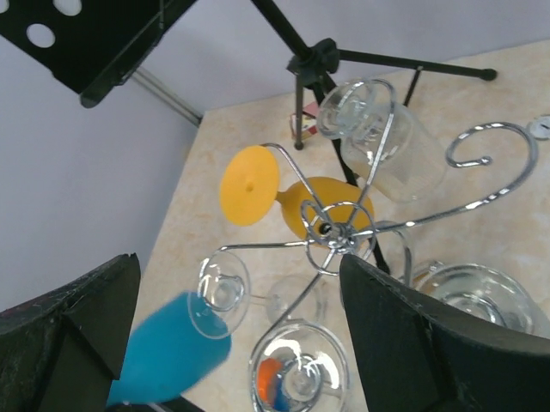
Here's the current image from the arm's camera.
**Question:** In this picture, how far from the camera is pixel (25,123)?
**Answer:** About 0.771 metres.

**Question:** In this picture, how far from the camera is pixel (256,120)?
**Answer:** About 0.923 metres.

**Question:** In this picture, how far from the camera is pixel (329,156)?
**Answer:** About 0.742 metres.

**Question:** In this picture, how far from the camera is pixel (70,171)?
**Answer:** About 0.849 metres.

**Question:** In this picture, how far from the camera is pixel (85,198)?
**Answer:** About 0.880 metres.

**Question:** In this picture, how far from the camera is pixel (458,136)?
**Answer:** About 0.581 metres.

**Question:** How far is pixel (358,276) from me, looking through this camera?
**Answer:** About 0.127 metres.

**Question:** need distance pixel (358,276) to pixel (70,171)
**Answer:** About 0.895 metres.

